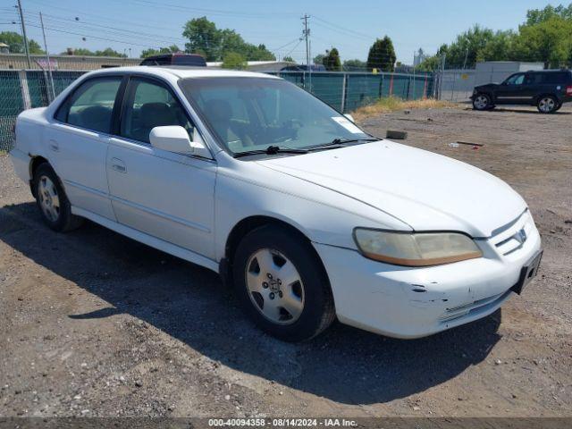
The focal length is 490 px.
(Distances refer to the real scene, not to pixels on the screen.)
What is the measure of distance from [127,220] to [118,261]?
21.0 inches

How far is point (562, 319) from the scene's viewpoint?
345 centimetres

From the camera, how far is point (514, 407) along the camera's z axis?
256cm

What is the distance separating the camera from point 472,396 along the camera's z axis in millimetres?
2643

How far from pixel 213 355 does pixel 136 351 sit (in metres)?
0.47

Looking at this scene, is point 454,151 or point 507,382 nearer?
point 507,382

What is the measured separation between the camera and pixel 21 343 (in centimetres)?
308

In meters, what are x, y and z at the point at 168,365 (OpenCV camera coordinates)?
(-0.68, 0.88, 2.86)

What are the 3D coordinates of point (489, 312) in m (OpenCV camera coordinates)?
(1.15, 0.56, 2.81)

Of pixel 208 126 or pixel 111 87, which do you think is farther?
pixel 111 87

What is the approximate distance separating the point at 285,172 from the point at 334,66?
56703mm

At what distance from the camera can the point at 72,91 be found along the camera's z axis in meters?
4.66

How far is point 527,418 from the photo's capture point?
8.16 ft

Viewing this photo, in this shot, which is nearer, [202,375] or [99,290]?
[202,375]

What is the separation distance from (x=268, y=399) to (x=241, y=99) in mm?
2207

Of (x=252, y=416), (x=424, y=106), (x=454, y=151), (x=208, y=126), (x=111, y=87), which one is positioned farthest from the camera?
(x=424, y=106)

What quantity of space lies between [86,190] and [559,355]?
379 cm

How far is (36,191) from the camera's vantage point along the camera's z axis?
508cm

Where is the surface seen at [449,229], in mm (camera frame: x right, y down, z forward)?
(870, 79, 2641)

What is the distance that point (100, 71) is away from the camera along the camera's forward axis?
452 cm

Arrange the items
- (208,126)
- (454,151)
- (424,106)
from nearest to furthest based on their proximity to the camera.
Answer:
(208,126) → (454,151) → (424,106)

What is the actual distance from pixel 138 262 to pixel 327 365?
216cm

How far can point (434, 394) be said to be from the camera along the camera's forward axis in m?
2.65
